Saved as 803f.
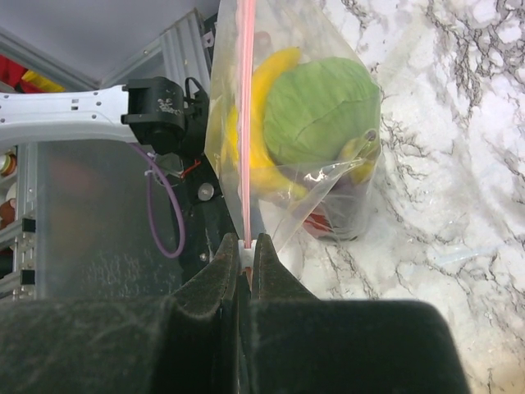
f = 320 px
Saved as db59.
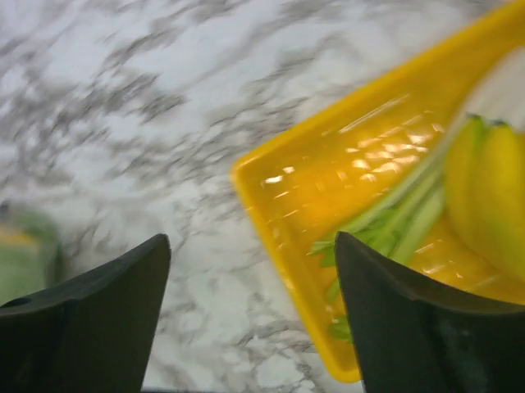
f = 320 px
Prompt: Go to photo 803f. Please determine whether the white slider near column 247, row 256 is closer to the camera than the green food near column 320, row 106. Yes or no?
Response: Yes.

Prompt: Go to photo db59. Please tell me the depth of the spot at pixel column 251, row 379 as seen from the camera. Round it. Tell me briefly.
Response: Approximately 39 cm.

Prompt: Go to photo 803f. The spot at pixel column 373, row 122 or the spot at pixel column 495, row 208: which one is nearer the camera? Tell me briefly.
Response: I'd say the spot at pixel column 373, row 122.

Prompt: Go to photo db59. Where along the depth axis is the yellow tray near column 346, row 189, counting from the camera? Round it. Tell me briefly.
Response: Its depth is about 36 cm.

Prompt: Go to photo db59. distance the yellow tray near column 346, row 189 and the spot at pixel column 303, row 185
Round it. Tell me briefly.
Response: Roughly 5 cm in a straight line.

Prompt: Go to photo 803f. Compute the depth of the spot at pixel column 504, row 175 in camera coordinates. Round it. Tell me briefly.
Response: Depth: 34 cm.

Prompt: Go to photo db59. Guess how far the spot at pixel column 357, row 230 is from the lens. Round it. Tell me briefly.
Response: Around 35 cm.

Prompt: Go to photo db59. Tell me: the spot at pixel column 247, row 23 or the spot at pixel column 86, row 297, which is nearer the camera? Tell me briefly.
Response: The spot at pixel column 86, row 297 is nearer the lens.

